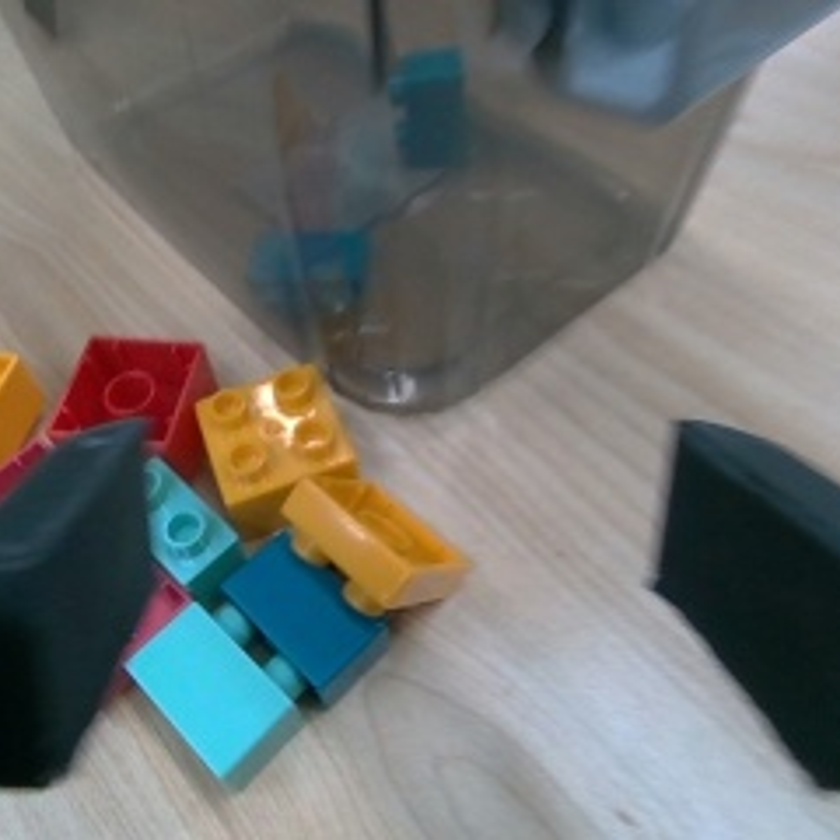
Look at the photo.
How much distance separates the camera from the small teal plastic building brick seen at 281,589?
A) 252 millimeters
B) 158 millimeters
B) 158 millimeters
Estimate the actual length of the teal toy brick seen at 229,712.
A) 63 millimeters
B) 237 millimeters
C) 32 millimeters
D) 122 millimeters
C) 32 millimeters
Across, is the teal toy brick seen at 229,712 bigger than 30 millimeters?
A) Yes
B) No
B) No
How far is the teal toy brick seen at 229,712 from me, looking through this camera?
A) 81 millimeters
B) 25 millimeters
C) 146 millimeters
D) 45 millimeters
C) 146 millimeters
